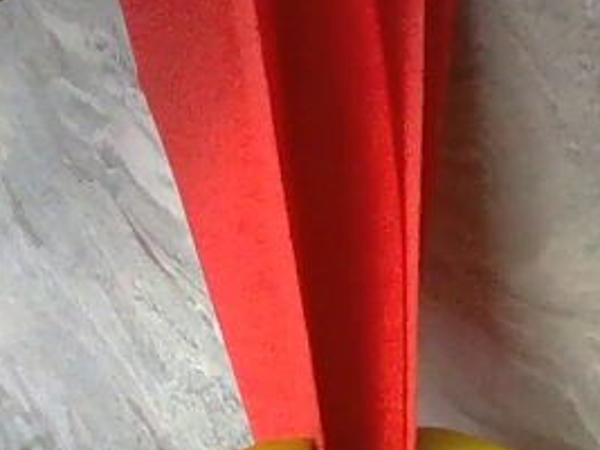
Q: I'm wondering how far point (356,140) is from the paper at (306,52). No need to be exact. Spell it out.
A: Twelve millimetres.
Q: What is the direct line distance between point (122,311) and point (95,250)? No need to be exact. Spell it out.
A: Seventeen millimetres.
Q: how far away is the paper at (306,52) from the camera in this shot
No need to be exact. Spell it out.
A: One hundred millimetres.
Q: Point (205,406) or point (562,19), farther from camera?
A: Point (205,406).
